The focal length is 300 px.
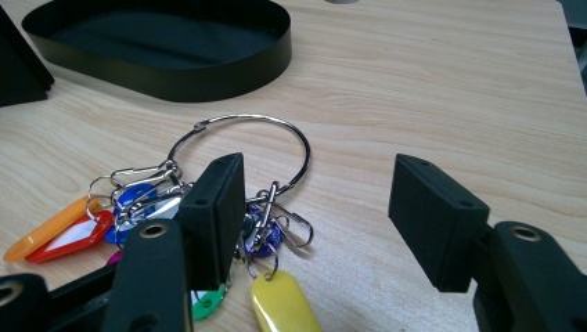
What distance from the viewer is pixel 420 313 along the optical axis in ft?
0.41

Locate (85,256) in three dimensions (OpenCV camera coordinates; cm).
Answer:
(-10.3, 4.5, 14.8)

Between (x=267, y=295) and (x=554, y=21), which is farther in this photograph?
(x=554, y=21)

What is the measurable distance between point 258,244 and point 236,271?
1.7 cm

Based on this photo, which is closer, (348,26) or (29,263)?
(29,263)

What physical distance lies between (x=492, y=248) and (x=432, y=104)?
0.18 metres

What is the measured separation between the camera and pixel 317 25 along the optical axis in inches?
13.25

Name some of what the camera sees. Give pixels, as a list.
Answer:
- key ring (242, 139)

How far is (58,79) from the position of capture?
275 millimetres

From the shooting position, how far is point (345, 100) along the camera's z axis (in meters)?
0.23

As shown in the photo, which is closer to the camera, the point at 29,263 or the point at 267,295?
the point at 267,295

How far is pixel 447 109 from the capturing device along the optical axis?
22.1cm

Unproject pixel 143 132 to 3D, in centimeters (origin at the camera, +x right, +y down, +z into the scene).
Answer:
(-10.8, -2.4, 21.7)

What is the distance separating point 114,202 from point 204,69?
0.11 metres

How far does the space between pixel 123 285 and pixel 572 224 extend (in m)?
0.20

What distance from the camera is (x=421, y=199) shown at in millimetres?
84

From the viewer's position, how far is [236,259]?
0.14 m

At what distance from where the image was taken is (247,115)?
22.1 centimetres
